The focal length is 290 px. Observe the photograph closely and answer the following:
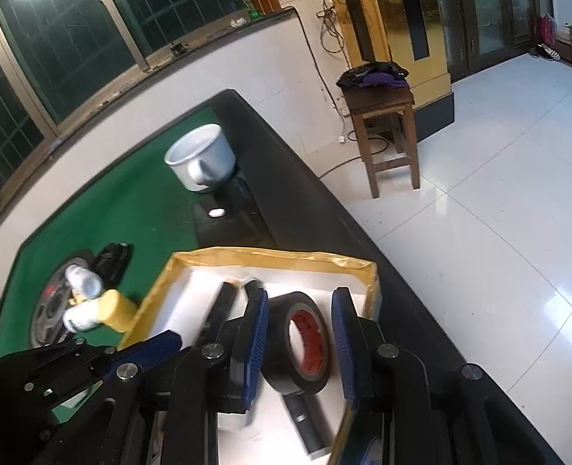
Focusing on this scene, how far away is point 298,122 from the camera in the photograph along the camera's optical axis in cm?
153.0

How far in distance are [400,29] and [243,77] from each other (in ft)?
2.658

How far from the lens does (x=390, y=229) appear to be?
3.834ft

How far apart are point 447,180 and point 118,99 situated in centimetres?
163.1

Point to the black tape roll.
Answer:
(298, 343)

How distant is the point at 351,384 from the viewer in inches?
2.81

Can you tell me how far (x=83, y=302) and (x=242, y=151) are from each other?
1.006 ft

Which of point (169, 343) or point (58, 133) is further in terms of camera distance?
point (58, 133)

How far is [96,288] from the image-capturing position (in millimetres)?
293

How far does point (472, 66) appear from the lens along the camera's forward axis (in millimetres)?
1744

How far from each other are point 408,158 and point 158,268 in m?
1.164

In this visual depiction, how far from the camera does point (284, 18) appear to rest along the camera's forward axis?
113.1 cm

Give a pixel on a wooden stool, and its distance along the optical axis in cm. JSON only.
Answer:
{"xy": [382, 107], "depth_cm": 94.6}

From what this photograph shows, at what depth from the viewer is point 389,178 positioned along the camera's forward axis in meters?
1.355

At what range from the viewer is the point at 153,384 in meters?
0.070

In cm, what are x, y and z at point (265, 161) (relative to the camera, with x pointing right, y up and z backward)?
(-2.8, 9.3, -36.7)

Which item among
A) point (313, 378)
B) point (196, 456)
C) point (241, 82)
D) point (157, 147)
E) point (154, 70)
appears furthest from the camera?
point (241, 82)

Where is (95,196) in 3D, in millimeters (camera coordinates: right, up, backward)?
(-464, 86, -580)

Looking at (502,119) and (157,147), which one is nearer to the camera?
(157,147)
